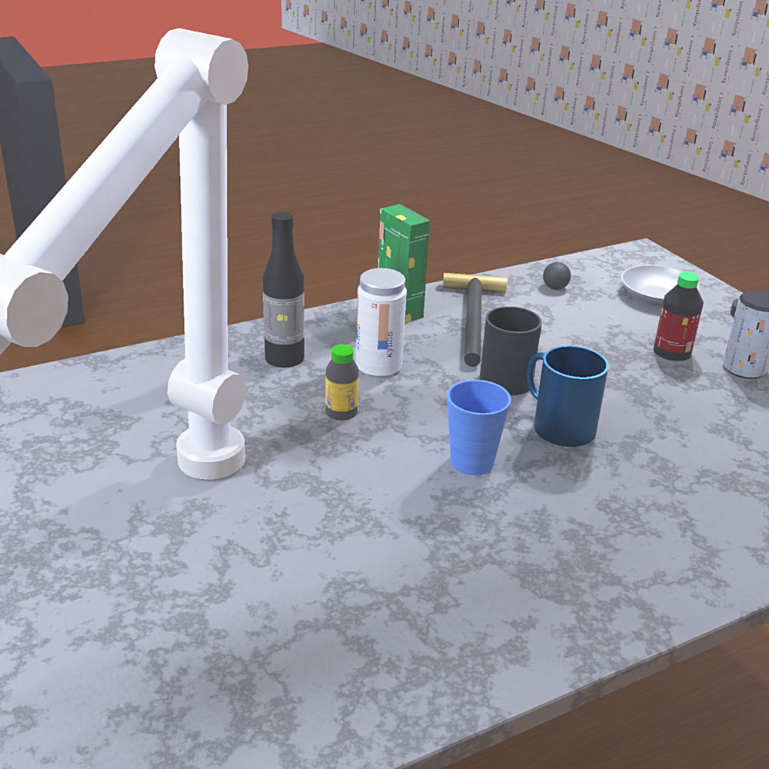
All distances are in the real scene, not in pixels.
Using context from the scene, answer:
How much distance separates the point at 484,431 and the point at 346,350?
23.1 centimetres

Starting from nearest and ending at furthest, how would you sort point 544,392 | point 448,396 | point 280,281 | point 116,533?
point 116,533 → point 448,396 → point 544,392 → point 280,281

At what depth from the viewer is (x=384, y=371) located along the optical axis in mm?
1474

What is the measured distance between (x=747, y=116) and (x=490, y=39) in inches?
57.18

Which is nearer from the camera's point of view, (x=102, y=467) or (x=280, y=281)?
(x=102, y=467)

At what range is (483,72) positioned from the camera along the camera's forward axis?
5002mm

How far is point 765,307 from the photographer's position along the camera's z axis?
4.791 feet

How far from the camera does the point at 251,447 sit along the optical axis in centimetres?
132.4

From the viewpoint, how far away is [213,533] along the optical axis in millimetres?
1175

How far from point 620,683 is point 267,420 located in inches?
23.38

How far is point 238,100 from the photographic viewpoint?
488.6 centimetres

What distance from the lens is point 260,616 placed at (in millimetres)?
1065

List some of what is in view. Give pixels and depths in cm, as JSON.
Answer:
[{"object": "bowl", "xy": [650, 281], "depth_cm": 178.4}, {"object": "bottle", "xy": [679, 319], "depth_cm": 152.3}]

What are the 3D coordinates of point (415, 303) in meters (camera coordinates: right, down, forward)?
(0.051, -0.132, 1.622)

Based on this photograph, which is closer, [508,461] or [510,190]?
[508,461]

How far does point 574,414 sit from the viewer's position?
1.325 meters

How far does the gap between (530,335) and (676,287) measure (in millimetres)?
275

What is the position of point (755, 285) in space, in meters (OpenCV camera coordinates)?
(1.241, -0.331, 3.341)
